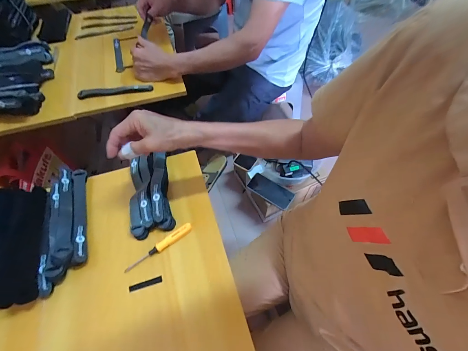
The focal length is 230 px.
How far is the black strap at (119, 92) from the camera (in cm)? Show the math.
Opposite edges: (77, 95), (153, 86)
True span across the line of sight ~ 20.9 cm
Span in pixels = sqrt((153 - 77)**2 + (95 - 86)**2) = 77 px
Distance from the camera = focal length * true span / span in pixels = 230 * 20.9 / 77 = 62.4 cm
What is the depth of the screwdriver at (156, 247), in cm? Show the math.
Opposite edges: (124, 272), (191, 224)
True span across the line of sight ~ 14.2 cm
Span in pixels = sqrt((191 - 124)**2 + (272 - 224)**2) = 82 px
Distance from the camera = focal length * true span / span in pixels = 230 * 14.2 / 82 = 39.8 cm
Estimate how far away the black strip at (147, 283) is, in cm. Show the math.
Opposite edges: (128, 290), (162, 278)
True span across the line of sight ~ 5.9 cm
Span in pixels = sqrt((162 - 128)**2 + (290 - 278)**2) = 36 px
Distance from the camera = focal length * true span / span in pixels = 230 * 5.9 / 36 = 37.7 cm
